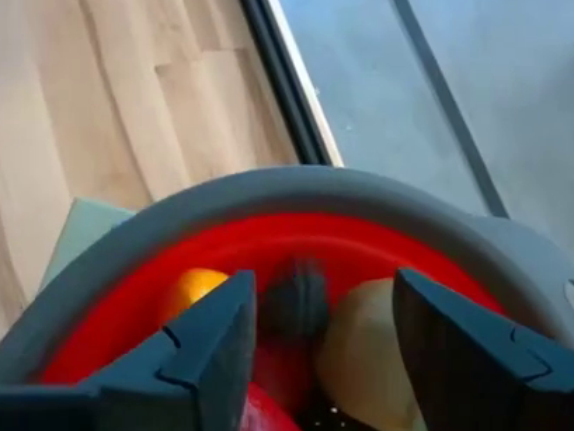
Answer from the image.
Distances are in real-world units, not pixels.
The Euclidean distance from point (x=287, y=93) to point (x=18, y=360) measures 33 cm.
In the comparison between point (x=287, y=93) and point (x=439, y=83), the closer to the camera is point (x=287, y=93).
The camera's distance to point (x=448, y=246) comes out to 16 cm.
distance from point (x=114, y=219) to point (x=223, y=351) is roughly 14 cm
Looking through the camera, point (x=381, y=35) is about 167 cm away.
